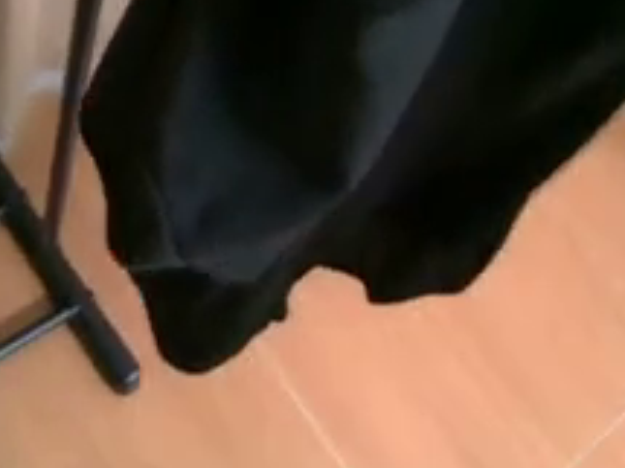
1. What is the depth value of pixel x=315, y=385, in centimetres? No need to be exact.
About 132 centimetres from the camera.
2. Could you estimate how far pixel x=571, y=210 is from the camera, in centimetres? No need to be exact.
The camera is 158 centimetres from pixel x=571, y=210.
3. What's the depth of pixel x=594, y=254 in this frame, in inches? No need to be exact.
Roughly 61 inches.
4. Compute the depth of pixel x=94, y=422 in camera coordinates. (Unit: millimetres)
I'd estimate 1206 millimetres.
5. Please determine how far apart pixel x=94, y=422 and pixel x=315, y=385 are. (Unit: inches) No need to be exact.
Around 12 inches, point to point.
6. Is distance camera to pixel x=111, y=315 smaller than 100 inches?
Yes.
